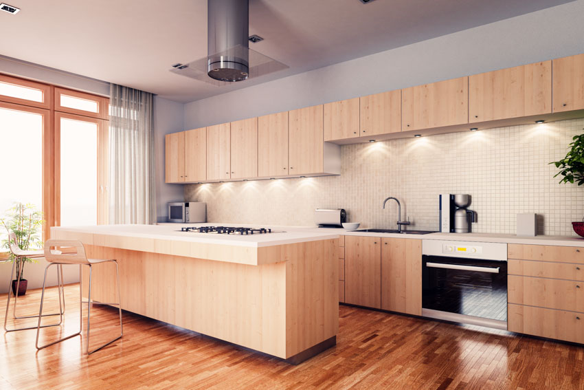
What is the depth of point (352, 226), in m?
4.125
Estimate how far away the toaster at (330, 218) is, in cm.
442.2
